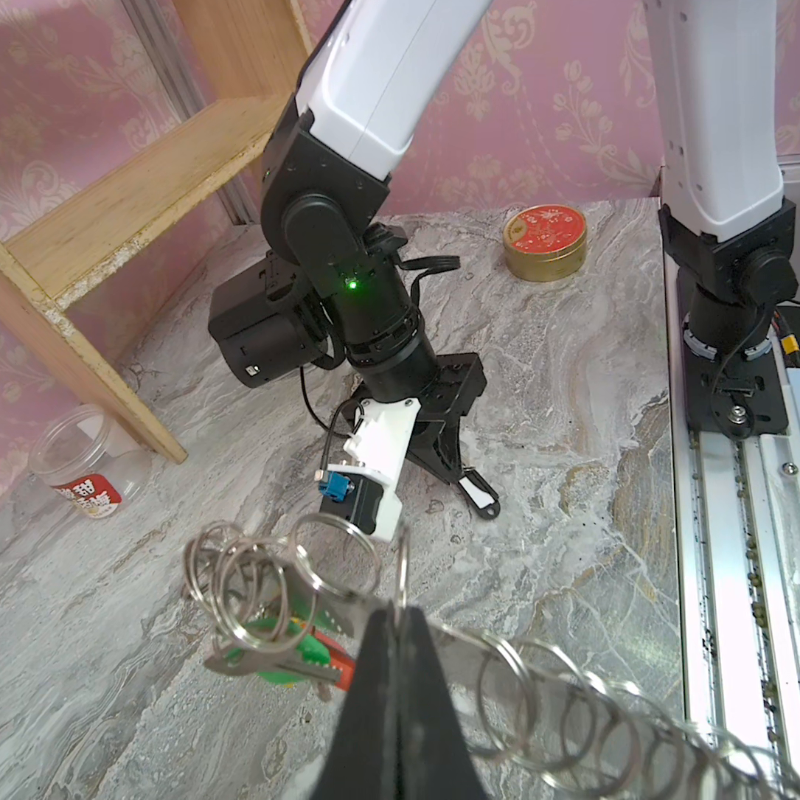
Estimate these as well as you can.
The width across the round tin works out to 0.094 meters.
From the lens, the red tag at (x=92, y=494) is about 0.502 meters away.
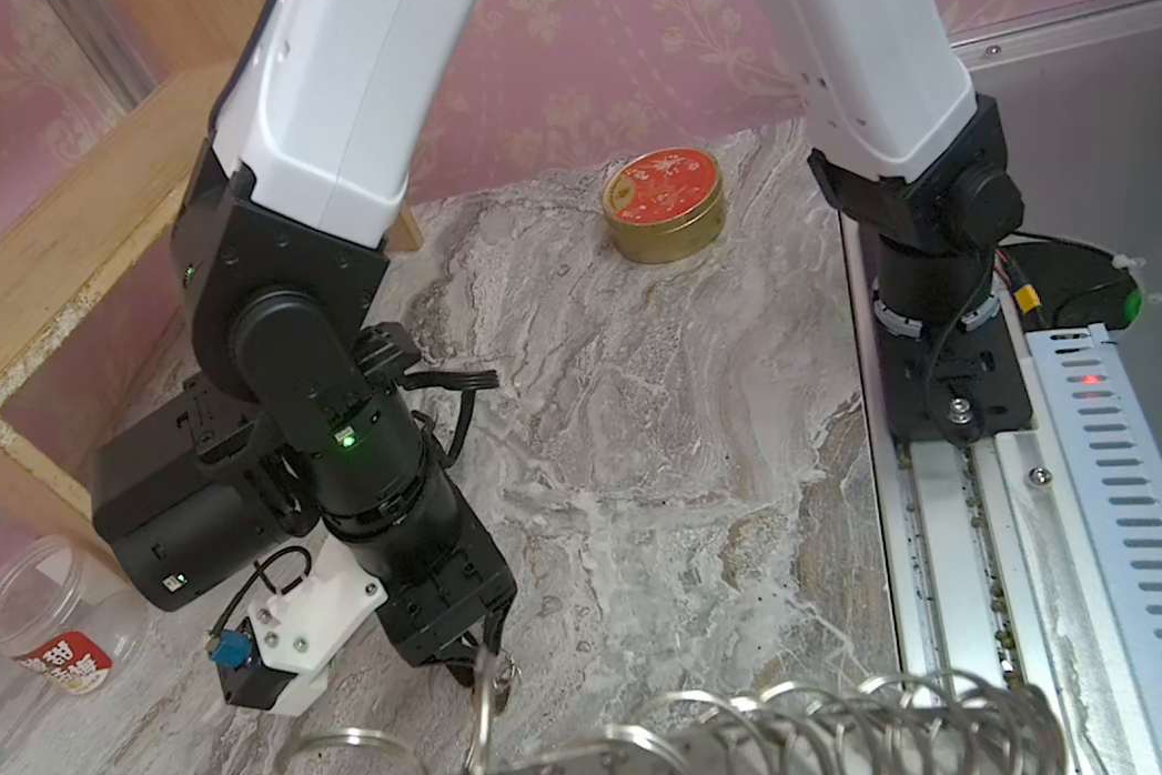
The width across the round red-lidded gold tin works out to 0.093 meters.
From the lens, the round red-lidded gold tin is about 0.629 meters away.
